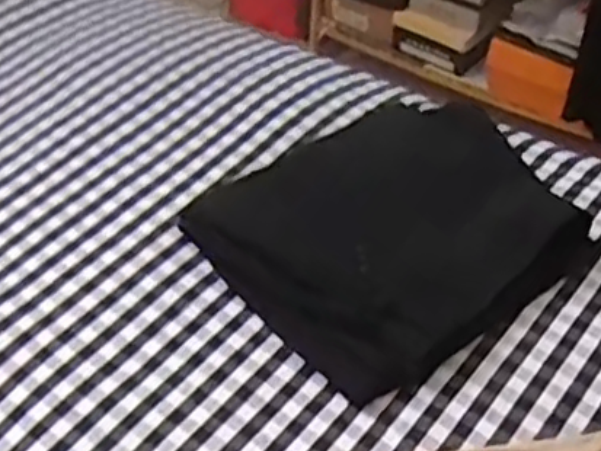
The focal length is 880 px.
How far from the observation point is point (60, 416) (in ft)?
2.098

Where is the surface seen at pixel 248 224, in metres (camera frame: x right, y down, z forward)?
(-0.041, -0.001, 0.701)

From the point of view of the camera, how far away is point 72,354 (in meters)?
0.681

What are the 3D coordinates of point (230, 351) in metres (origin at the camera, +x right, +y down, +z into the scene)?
(-0.053, 0.096, 0.672)

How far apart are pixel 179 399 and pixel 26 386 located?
0.117 metres

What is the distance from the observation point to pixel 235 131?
86.2cm

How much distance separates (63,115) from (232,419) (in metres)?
0.406

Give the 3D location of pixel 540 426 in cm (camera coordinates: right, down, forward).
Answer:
(16.6, 13.9, 60.5)

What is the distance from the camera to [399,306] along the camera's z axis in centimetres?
64.0

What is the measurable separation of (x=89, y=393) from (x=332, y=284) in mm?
195

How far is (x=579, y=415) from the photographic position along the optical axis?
61.0cm

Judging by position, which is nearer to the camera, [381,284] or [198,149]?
[381,284]

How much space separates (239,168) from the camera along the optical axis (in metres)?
0.814

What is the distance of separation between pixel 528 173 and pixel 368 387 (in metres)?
0.272

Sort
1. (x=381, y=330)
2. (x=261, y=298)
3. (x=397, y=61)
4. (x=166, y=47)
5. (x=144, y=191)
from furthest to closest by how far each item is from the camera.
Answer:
(x=397, y=61), (x=166, y=47), (x=144, y=191), (x=261, y=298), (x=381, y=330)

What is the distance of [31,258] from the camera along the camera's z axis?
0.747 metres

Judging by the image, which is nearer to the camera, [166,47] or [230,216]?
[230,216]

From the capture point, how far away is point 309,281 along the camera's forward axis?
0.665m

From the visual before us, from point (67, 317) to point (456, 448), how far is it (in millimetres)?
319

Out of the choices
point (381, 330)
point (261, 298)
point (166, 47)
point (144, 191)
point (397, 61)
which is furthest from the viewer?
point (397, 61)

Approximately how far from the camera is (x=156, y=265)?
73.4 cm

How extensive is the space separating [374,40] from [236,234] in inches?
57.44

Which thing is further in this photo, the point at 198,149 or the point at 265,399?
the point at 198,149
